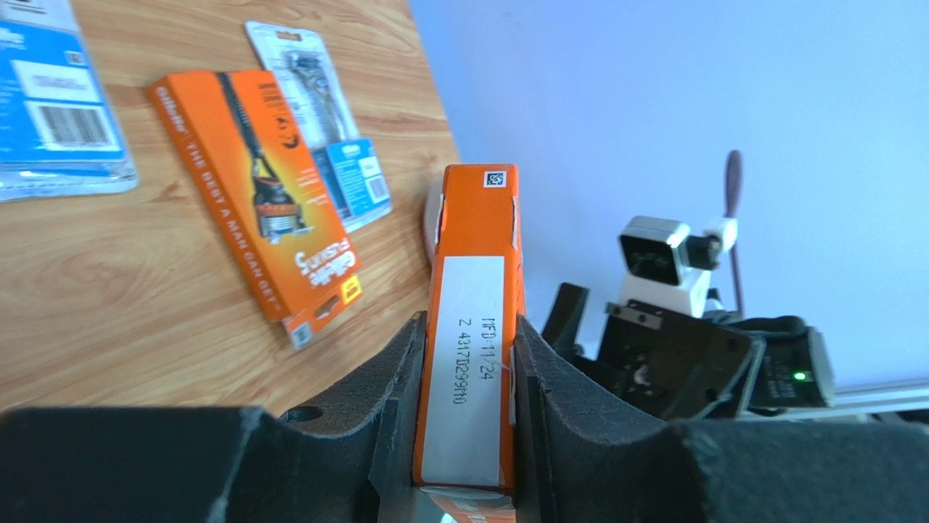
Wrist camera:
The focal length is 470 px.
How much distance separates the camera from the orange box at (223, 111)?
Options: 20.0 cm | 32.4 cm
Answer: 32.4 cm
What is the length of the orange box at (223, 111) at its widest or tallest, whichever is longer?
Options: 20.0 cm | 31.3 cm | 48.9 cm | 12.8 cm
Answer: 20.0 cm
